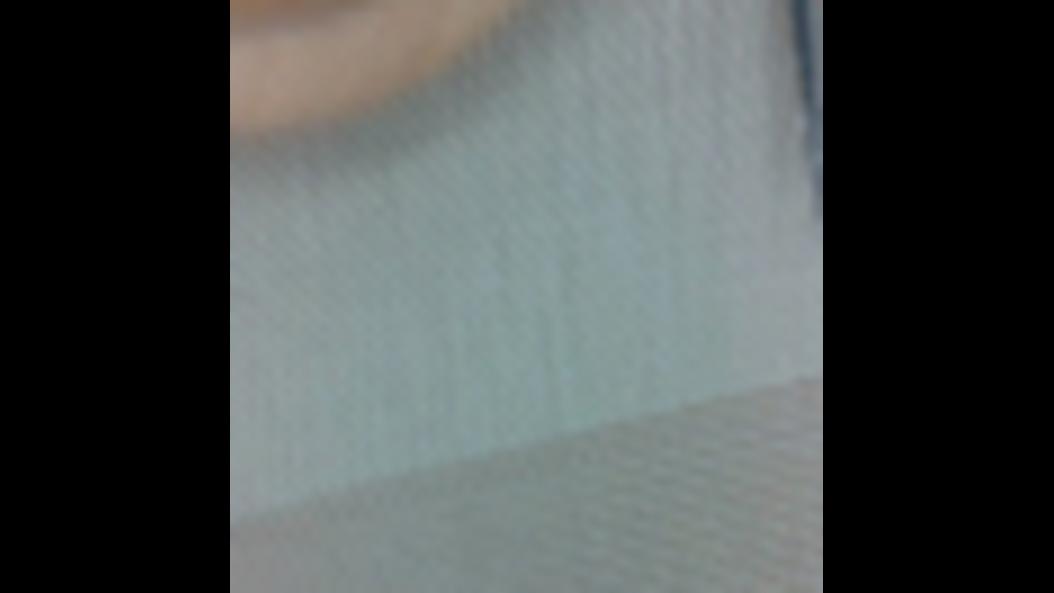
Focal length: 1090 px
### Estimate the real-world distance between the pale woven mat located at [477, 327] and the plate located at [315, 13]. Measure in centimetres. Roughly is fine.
4 cm

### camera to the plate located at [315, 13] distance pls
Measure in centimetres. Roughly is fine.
13 cm

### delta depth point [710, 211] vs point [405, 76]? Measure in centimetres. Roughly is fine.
2 cm

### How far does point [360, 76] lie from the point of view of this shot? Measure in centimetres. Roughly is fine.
13 cm

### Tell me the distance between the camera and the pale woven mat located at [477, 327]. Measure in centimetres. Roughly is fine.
16 cm

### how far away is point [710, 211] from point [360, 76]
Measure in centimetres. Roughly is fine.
5 cm

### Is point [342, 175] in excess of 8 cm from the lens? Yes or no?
Yes

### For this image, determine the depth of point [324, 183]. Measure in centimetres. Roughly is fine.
15 cm

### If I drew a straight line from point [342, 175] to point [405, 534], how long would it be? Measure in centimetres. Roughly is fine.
4 cm

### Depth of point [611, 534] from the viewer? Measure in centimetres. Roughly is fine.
17 cm

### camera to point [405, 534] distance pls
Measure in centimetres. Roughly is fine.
17 cm

